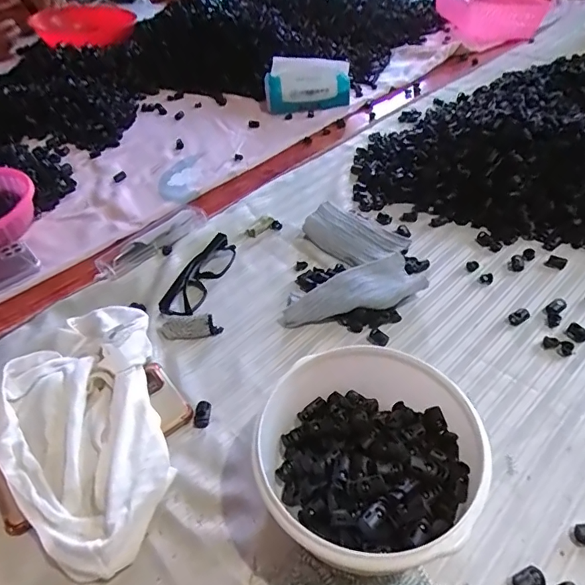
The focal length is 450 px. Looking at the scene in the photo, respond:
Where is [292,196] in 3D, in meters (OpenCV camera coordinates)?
(0.001, -0.151, 0.717)

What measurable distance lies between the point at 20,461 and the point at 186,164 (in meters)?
0.630

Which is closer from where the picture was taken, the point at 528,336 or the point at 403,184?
the point at 528,336

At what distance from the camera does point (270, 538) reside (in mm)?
350

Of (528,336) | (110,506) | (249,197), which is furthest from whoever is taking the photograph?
(249,197)

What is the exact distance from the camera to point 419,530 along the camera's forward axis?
29.7 centimetres

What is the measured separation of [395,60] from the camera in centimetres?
110.1

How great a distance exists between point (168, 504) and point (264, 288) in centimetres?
26.9

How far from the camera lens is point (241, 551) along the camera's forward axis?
34.8 cm

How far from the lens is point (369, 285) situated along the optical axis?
0.504 meters

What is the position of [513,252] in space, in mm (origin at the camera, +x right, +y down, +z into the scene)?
(271, -49, 559)

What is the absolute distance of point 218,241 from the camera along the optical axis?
0.608 m

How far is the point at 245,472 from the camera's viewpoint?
394 mm

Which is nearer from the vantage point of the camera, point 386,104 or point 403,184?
point 403,184

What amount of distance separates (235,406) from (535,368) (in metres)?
0.295

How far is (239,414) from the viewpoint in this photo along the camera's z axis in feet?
1.433

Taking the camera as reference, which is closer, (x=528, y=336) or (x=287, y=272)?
(x=528, y=336)

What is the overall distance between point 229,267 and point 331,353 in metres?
0.265

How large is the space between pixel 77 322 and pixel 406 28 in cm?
112.3

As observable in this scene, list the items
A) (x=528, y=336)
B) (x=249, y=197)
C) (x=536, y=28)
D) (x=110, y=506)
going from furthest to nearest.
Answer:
(x=536, y=28) > (x=249, y=197) > (x=528, y=336) > (x=110, y=506)

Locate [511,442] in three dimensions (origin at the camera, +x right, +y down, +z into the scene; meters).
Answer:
(0.189, 0.129, 0.390)

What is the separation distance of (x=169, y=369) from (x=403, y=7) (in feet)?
3.970

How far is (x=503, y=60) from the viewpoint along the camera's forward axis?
106.7cm
